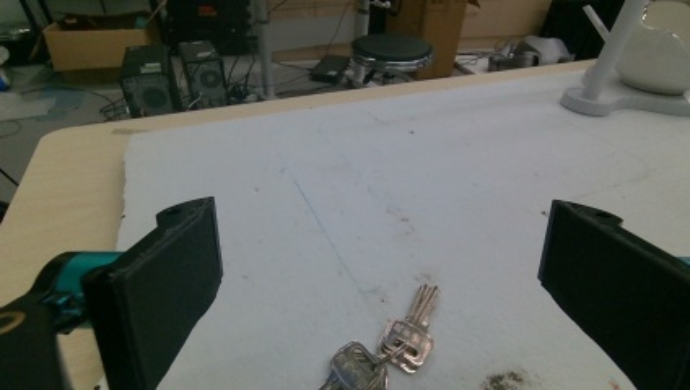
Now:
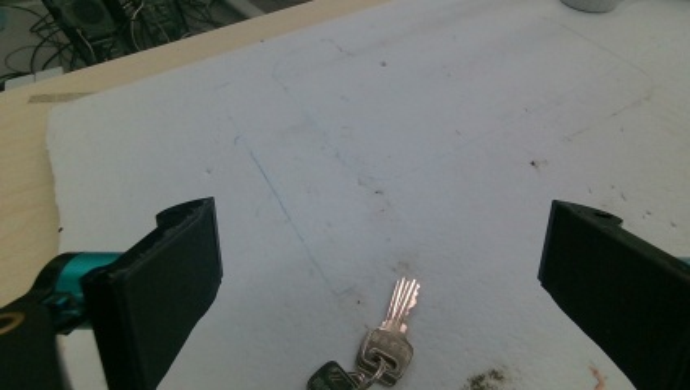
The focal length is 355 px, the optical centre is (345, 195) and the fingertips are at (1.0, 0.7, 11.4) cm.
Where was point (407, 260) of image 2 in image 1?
[429, 273]
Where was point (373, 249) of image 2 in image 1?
[398, 261]
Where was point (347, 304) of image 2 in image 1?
[372, 301]
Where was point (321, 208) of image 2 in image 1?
[352, 226]
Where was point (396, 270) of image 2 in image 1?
[418, 279]
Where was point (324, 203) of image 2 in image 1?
[355, 223]
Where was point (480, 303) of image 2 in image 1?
[498, 314]
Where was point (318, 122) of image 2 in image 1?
[354, 165]
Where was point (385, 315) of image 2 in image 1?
[407, 314]
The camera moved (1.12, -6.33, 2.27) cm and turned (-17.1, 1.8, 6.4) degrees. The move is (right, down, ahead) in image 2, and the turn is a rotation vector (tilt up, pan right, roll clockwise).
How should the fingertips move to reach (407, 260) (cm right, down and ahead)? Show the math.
Match in image 1: (429, 273)
Lens distortion: small
Without the rotation = (429, 273) rotated by (17.1, -1.8, -6.4) degrees = (418, 157)
Disparity in y = 157 - 260 = -103 px
Pixels from centre = 157 - 195 = -38 px
Depth = (focal length × move down - pixels from centre × move ahead) / disparity = (355 × (-6.33) - (-38) × 2.27) / (-103) = (-2247.15 - (-86.26)) / (-103) = -2160.89 / (-103) = 21.0 cm
Right of the camera = (x - centre x) × depth / focal length = (407 - 345) × 21.0 / 355 = 3.7 cm
Down from the camera = (y - centre y) × depth / focal length = (260 - 195) × 21.0 / 355 = 3.8 cm
From the fingertips = (right, down, depth) - fingertips = (3.7, 3.8, 21.0) - (1.0, 0.7, 11.4) = (2.7, 3.1, 9.6) cm
Between the fingers? no
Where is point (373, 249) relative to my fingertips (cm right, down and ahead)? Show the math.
Match in image 1: (398, 261)
Lens distortion: small
Without the rotation = (398, 261) rotated by (17.1, -1.8, -6.4) degrees = (387, 149)
Disparity in y = 149 - 249 = -100 px
Pixels from centre = 149 - 195 = -46 px
Depth = (focal length × move down - pixels from centre × move ahead) / disparity = (355 × (-6.33) - (-46) × 2.27) / (-100) = (-2247.15 - (-104.42)) / (-100) = -2142.73 / (-100) = 21.4 cm
Right of the camera = (x - centre x) × depth / focal length = (373 - 345) × 21.4 / 355 = 1.7 cm
Down from the camera = (y - centre y) × depth / focal length = (249 - 195) × 21.4 / 355 = 3.3 cm
From the fingertips = (right, down, depth) - fingertips = (1.7, 3.3, 21.4) - (1.0, 0.7, 11.4) = (0.7, 2.6, 10.0) cm
Between the fingers? no
